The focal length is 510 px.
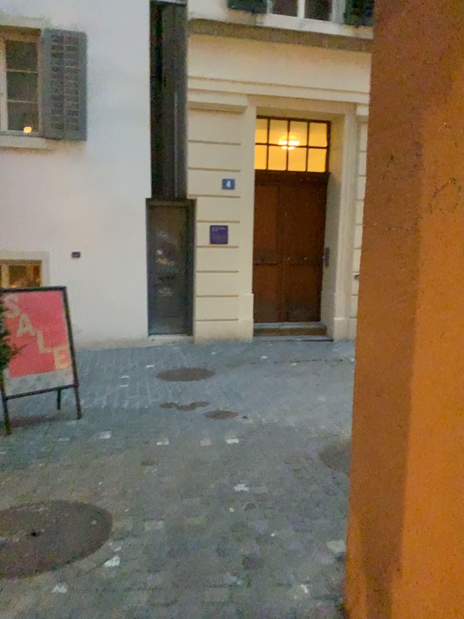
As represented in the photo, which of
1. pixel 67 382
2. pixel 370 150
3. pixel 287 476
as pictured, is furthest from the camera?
pixel 67 382

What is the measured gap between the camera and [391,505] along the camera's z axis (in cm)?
146

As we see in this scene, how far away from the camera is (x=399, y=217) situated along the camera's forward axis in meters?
1.44

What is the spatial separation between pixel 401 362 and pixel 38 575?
5.69 feet

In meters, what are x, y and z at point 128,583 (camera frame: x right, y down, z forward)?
(-0.41, 1.13, 2.06)

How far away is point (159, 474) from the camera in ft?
10.3

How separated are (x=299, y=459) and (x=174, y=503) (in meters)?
0.96

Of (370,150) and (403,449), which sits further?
(370,150)

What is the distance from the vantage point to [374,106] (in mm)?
1606

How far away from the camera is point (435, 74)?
123cm

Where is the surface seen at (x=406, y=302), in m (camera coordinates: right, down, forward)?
(0.47, 0.00, 1.37)

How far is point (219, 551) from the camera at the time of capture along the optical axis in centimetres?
229

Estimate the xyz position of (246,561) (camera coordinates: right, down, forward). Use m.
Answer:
(0.07, 1.11, 2.21)

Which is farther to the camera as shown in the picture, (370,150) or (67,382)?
(67,382)

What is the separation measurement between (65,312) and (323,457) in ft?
8.43

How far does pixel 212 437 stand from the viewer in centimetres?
377

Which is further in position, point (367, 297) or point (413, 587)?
point (367, 297)

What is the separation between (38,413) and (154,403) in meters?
0.99

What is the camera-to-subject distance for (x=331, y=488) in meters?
2.93

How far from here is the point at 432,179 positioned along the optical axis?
4.06 feet

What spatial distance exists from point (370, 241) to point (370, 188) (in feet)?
0.55

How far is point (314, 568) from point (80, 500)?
1330 millimetres

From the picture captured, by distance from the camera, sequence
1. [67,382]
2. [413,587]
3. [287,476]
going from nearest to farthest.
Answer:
[413,587] → [287,476] → [67,382]
